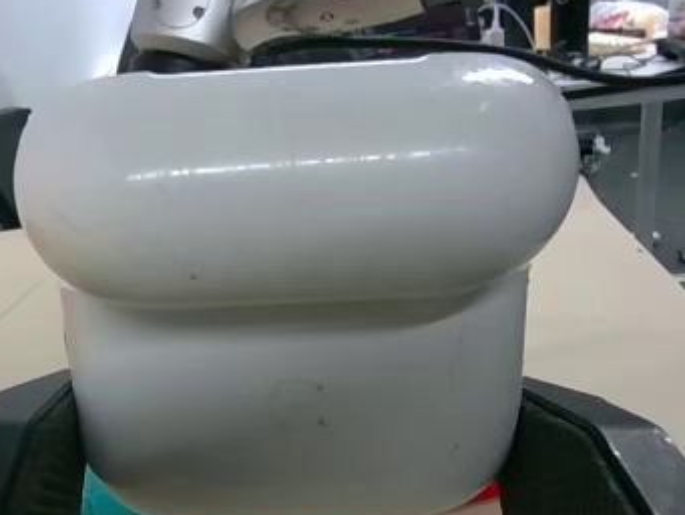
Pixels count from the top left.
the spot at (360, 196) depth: 3.0in
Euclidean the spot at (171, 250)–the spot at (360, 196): 0.7in
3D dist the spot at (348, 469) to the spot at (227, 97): 1.6in
